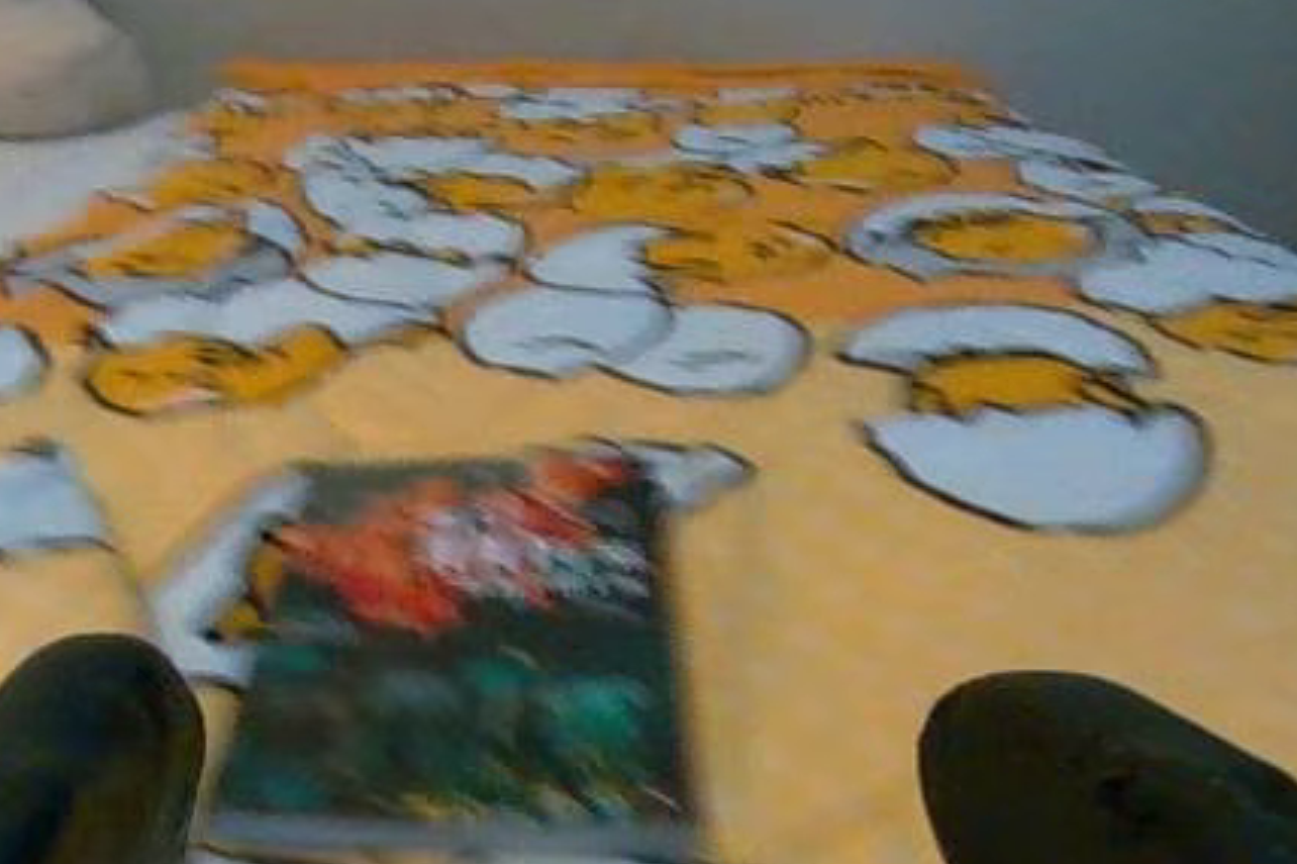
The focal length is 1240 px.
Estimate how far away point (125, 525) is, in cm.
47.0
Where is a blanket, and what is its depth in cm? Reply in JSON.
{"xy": [977, 401], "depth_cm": 53.5}
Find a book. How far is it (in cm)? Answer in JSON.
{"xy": [465, 674], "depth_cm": 37.9}
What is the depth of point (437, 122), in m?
1.12
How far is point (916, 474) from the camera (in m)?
0.48
